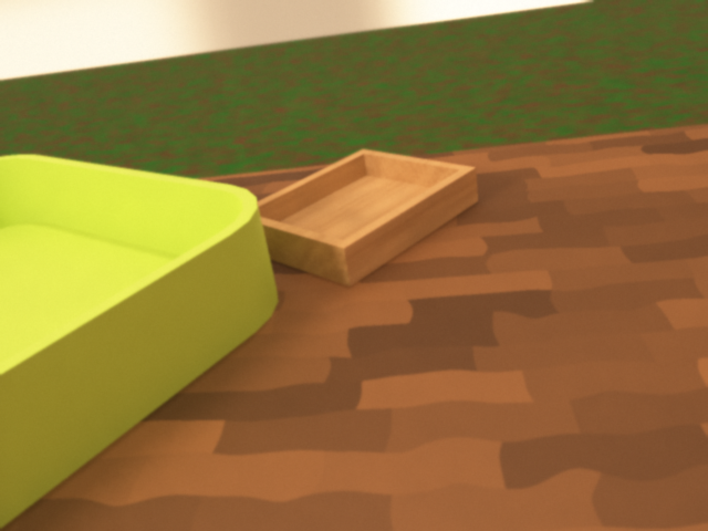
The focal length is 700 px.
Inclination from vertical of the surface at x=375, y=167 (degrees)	0 deg
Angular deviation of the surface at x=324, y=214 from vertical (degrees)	90 deg
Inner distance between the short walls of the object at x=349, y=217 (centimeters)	7 cm
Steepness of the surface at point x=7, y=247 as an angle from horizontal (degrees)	0 deg
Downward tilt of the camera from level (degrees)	28 deg
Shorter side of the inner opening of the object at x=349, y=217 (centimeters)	6 cm
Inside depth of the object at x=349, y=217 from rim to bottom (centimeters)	1 cm
